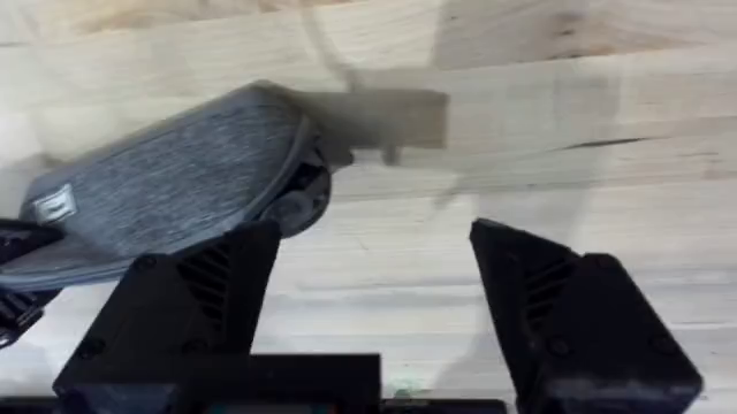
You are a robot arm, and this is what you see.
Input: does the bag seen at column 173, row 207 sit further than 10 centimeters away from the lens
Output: Yes.
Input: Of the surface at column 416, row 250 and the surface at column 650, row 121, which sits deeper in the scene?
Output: The surface at column 416, row 250.
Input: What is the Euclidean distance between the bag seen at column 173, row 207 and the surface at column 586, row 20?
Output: Approximately 26.0 centimeters.
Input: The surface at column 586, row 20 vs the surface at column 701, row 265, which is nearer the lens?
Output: The surface at column 586, row 20.
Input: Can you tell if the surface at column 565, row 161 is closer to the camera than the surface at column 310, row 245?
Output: Yes.
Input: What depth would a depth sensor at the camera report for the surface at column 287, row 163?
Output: Approximately 23.4 centimeters.
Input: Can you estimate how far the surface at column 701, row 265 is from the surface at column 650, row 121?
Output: Approximately 13.5 centimeters.
